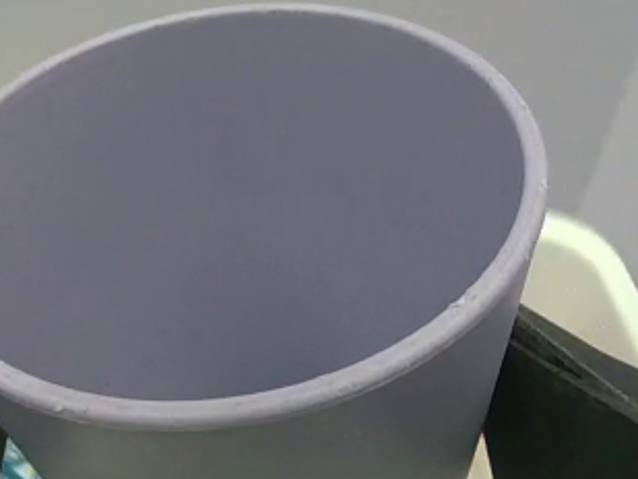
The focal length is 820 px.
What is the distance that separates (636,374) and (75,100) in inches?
3.72

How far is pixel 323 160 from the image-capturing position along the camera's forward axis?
5.96 inches

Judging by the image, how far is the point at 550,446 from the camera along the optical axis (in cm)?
11.2

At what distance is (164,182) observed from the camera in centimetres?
15.0

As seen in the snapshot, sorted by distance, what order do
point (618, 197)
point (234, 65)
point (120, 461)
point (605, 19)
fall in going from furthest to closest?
point (618, 197) → point (605, 19) → point (234, 65) → point (120, 461)

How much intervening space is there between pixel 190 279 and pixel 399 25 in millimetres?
67

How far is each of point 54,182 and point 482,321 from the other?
7.9 centimetres

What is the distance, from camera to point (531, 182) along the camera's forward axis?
0.329 feet

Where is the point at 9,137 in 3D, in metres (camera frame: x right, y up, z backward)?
(-0.049, 0.016, -0.124)

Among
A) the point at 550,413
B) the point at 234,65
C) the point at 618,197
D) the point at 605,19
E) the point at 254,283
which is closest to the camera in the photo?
the point at 550,413

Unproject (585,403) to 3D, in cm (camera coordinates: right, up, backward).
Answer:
(3.2, -2.0, -10.1)

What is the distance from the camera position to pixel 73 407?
78 millimetres

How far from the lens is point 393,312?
16.2cm

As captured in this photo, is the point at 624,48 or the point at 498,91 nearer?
the point at 498,91

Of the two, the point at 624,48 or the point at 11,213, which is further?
the point at 624,48

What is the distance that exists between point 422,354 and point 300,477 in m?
0.020

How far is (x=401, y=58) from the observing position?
0.429 feet

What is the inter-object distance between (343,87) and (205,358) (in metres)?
0.068

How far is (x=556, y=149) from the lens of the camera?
562 mm

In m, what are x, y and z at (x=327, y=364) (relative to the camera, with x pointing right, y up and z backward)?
(0.002, -0.027, -0.180)

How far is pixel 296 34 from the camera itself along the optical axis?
0.138 m

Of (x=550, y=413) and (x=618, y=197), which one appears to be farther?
(x=618, y=197)

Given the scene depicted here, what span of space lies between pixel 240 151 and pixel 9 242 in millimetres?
47
